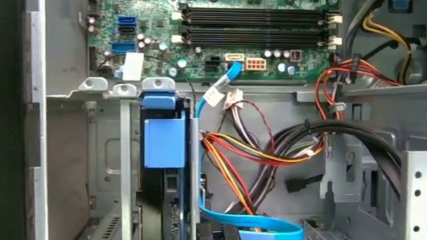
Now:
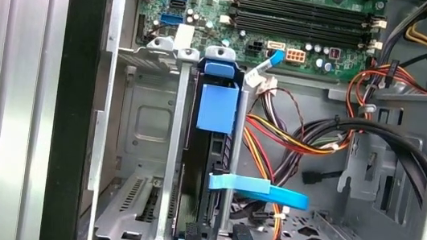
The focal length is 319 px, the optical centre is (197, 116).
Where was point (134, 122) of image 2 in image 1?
[103, 157]
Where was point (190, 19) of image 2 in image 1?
[141, 44]
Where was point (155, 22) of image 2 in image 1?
[106, 52]
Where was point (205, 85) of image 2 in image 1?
[147, 121]
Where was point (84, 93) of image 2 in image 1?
[14, 152]
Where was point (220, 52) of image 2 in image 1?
[158, 83]
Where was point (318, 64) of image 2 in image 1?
[281, 69]
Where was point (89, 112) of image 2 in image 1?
[23, 171]
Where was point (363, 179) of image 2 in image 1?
[345, 180]
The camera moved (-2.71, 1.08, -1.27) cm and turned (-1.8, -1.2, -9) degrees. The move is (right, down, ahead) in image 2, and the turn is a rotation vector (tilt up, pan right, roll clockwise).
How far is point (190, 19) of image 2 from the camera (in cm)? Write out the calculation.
Same point in image 1: (141, 44)
Lens distortion: small
Corrected for the turn = (141, 44) rotated by (1.8, 1.2, 9) degrees = (160, 26)
Shift in x = 160 - 190 = -30 px
Pixels from centre = 160 - 197 = -37 px
Depth = (focal length · move right - pixels from centre · move ahead) / shift = (319 · (-2.71) - (-37) · (-1.27)) / (-30) = (-864.49 - 46.99) / (-30) = -911.48 / (-30) = 30.4 cm
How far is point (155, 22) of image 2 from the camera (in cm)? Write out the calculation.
Same point in image 1: (106, 52)
Lens distortion: small
Corrected for the turn = (106, 52) rotated by (1.8, 1.2, 9) degrees = (124, 29)
Shift in x = 124 - 155 = -31 px
Pixels from centre = 124 - 197 = -73 px
Depth = (focal length · move right - pixels from centre · move ahead) / shift = (319 · (-2.71) - (-73) · (-1.27)) / (-31) = (-864.49 - 92.71) / (-31) = -957.2 / (-31) = 30.9 cm
